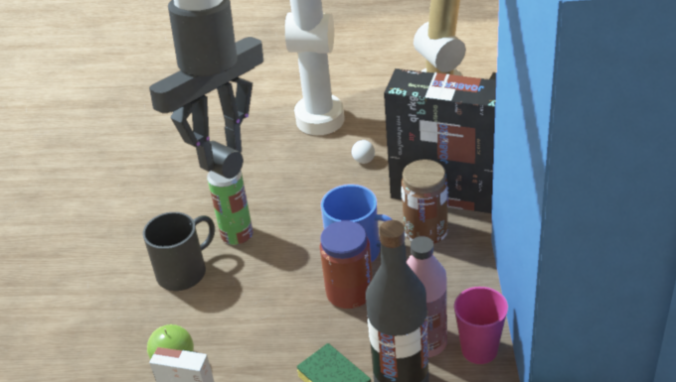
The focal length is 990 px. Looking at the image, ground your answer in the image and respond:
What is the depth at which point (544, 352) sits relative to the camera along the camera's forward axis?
1.225 meters

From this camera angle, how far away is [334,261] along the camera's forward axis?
140.3 cm

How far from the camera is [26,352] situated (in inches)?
57.54

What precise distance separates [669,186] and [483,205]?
0.561m

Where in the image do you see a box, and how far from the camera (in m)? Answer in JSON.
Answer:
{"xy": [183, 375], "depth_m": 1.333}

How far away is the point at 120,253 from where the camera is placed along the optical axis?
5.248 feet

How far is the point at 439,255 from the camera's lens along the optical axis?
5.044 ft

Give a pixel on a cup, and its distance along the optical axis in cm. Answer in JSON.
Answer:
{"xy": [480, 313], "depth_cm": 138.2}

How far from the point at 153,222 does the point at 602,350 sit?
27.33 inches

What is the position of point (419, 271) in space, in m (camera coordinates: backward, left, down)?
(-1.294, -0.106, 0.106)

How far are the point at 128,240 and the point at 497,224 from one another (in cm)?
59.9

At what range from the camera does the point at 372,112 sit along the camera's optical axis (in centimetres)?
182.1

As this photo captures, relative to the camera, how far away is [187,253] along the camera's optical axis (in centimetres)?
148.8

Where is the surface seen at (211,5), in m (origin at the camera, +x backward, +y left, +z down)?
(-1.041, 0.132, -0.194)

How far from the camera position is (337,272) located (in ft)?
4.641

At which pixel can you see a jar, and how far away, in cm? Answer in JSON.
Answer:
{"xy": [346, 263], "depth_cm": 139.9}

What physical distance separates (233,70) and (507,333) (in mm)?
576
